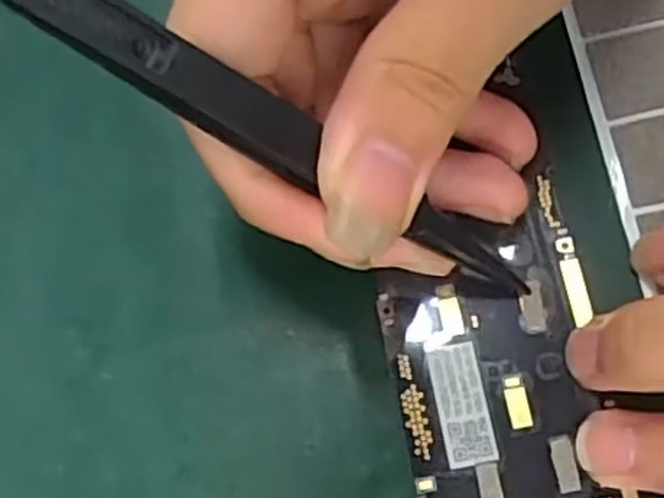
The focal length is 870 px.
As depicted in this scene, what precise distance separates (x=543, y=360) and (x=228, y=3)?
9.4 centimetres

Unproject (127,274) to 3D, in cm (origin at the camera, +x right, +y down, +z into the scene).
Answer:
(-4.5, 0.6, 19.7)

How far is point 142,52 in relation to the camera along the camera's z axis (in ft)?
0.470

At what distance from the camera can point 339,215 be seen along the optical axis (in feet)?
0.480

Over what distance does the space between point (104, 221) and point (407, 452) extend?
86mm

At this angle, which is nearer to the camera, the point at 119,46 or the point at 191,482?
the point at 119,46

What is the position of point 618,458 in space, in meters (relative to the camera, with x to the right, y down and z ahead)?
(0.055, 0.040, 0.162)

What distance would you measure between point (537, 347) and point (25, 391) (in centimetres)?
11.0

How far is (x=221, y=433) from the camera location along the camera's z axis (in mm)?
183

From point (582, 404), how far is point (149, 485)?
0.091m

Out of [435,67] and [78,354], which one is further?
[78,354]

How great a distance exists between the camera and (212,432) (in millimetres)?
184

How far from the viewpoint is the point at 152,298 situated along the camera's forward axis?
0.641ft

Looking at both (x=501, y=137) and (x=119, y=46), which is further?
(x=501, y=137)

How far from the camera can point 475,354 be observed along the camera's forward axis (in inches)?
7.14

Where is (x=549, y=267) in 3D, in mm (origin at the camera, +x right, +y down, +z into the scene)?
(47, 4, 185)

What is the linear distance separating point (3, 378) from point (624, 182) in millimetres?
142

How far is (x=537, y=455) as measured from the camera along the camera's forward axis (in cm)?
17.3

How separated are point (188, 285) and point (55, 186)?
39mm

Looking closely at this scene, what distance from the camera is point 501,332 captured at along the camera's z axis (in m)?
0.182

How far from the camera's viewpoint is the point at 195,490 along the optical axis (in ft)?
0.591
